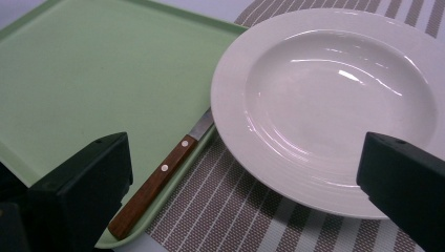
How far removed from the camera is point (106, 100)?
10.22 inches

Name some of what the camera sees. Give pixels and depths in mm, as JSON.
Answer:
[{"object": "plate", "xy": [334, 105], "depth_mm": 215}, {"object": "knife", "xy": [158, 181], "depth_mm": 190}]

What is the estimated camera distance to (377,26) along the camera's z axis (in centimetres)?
22.4

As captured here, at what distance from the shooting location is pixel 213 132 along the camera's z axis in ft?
0.717

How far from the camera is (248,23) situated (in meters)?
0.301

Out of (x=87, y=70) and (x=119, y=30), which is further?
(x=119, y=30)

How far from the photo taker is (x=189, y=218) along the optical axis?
18.4 centimetres

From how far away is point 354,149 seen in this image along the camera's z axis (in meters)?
0.192

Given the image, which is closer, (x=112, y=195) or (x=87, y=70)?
(x=112, y=195)

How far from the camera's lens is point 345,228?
0.556 feet

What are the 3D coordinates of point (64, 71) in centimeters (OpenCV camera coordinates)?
(-20.3, -6.9, 29.1)

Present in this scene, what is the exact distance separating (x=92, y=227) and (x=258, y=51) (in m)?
0.210

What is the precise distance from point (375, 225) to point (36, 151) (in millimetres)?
314

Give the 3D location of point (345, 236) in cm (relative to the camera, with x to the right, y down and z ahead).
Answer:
(9.1, 8.1, 16.7)

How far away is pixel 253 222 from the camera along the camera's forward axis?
17.8cm

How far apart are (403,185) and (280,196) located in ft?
0.398

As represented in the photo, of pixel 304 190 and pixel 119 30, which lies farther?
pixel 119 30

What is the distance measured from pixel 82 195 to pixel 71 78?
11.01 inches
